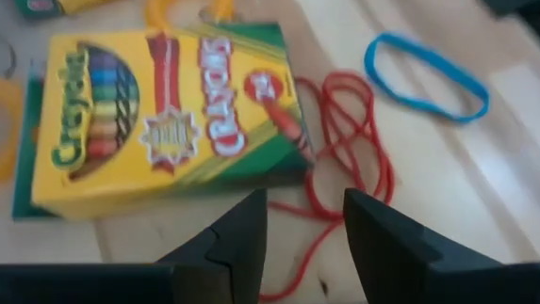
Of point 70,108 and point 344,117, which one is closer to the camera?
point 70,108

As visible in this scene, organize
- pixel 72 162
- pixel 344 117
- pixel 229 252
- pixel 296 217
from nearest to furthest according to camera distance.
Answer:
pixel 229 252, pixel 72 162, pixel 296 217, pixel 344 117

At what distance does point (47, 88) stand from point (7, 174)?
0.044 meters

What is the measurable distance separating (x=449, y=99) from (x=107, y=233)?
0.602 ft

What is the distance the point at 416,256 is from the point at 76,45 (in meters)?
0.142

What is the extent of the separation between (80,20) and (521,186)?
24.8 centimetres

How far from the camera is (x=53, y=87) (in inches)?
4.65

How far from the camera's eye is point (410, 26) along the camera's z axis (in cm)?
18.4

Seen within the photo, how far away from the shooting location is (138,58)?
0.126 metres

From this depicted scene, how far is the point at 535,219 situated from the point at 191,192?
167mm

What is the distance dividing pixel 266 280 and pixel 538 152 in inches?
6.41

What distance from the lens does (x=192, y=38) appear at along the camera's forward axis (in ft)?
0.435

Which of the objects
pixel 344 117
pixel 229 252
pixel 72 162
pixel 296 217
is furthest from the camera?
pixel 344 117

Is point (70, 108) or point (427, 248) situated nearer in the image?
point (427, 248)

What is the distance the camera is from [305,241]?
0.430 feet

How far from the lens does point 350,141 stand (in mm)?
151

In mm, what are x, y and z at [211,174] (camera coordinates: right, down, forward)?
(-21, 8, 112)

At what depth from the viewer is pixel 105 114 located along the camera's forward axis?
0.115 metres

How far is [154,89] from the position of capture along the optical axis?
12.1 cm

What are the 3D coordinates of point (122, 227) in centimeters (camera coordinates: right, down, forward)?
(-6.1, 3.1, 12.8)

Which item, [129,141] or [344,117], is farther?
[344,117]

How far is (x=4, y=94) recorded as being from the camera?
142mm

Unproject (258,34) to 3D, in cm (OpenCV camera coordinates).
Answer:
(-0.5, -5.3, 13.7)
